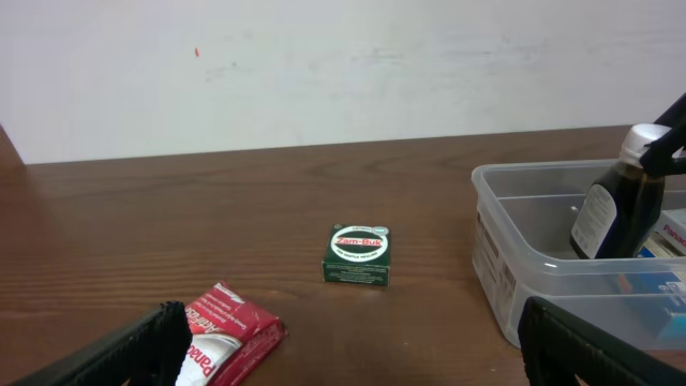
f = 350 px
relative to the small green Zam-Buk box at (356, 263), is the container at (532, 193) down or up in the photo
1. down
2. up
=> 2.
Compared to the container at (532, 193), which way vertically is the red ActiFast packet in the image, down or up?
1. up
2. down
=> 2.
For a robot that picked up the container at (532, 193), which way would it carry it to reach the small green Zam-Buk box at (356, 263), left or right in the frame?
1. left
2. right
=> 1.
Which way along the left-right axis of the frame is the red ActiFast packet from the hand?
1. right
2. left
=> 2.
